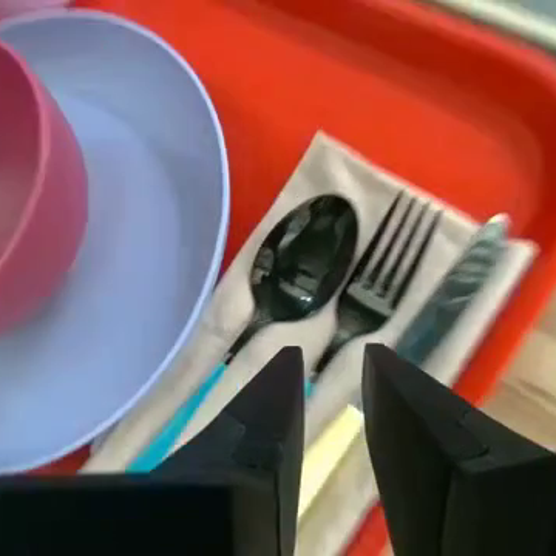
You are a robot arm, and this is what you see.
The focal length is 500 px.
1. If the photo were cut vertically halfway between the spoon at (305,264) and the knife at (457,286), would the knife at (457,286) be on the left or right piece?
Right
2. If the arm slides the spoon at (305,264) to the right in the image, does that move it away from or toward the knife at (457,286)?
Toward
